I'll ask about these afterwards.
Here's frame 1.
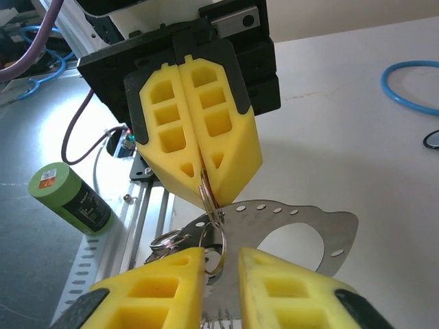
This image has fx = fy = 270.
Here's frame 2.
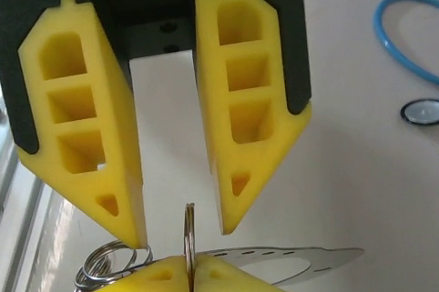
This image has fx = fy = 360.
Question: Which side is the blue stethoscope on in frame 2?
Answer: Right

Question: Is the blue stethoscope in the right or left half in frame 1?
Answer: Right

